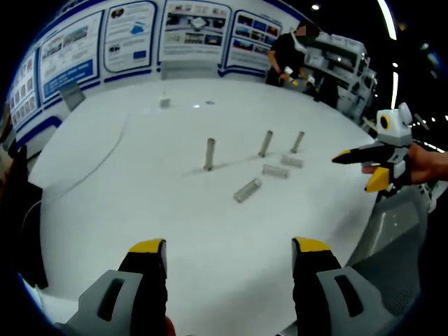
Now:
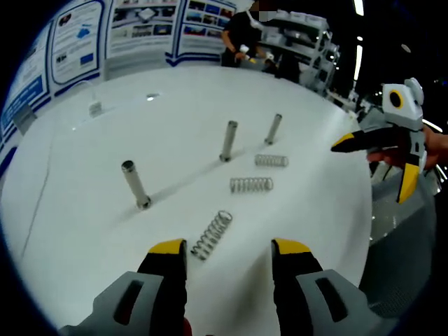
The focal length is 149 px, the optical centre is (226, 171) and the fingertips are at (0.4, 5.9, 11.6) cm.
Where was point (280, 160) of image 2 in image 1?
[299, 163]
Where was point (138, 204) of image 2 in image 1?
[205, 167]
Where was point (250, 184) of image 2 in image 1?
[275, 171]
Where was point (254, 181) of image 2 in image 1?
[278, 170]
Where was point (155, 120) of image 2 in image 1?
[214, 122]
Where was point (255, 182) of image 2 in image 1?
[279, 171]
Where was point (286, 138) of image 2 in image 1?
[308, 150]
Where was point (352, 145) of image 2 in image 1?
[350, 158]
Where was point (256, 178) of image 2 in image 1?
[280, 169]
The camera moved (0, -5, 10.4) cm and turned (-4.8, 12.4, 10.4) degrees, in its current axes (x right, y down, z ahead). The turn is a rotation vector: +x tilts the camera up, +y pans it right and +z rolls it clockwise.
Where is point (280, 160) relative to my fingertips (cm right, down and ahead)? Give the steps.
Match in image 1: (299, 163)
Lens distortion: too large to triangulate
Estimated depth ≈ 22.2 cm
Right of the camera ≈ 8.4 cm
Down from the camera ≈ -1.7 cm
Offset = (right, down, depth) - fingertips = (8.4, -1.7, 22.2) - (0.4, 5.9, 11.6) = (8.0, -7.6, 10.6) cm
Is that point where the fingertips would close? no
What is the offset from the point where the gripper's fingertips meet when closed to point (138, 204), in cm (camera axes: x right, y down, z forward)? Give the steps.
Match in image 1: (205, 167)
Lens distortion: too large to triangulate
Estimated depth ≈ 13.2 cm
Right of the camera ≈ -9.0 cm
Down from the camera ≈ 3.4 cm
Offset = (right, down, depth) - fingertips = (-9.0, 3.4, 13.2) - (0.4, 5.9, 11.6) = (-9.4, -2.5, 1.6) cm
Is that point where the fingertips would close? no
